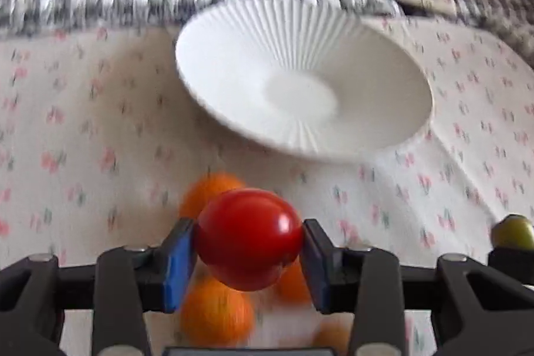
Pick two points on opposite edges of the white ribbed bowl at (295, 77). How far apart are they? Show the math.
Actual size ~ 21.1 cm
Edge pixels: (176, 42), (430, 114)
Apparent size = sqrt((430 - 176)**2 + (114 - 42)**2) = 264 px
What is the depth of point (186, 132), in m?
0.325
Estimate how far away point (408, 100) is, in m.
0.352
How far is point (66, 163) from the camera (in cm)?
28.6
